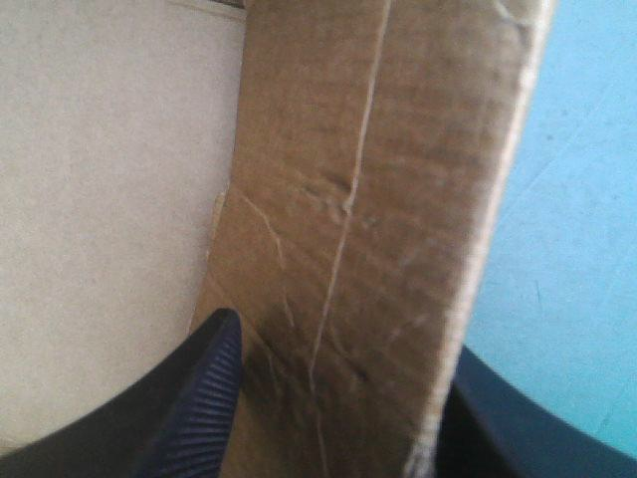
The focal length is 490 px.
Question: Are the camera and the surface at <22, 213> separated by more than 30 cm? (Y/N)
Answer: N.

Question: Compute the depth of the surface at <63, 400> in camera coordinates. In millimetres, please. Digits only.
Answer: 182

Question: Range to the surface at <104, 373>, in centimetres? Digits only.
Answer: 18.0

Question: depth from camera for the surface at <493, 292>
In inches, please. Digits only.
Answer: 7.1

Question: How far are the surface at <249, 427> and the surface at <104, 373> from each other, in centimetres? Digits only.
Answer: 8.2

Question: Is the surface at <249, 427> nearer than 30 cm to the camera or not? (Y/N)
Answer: Y.

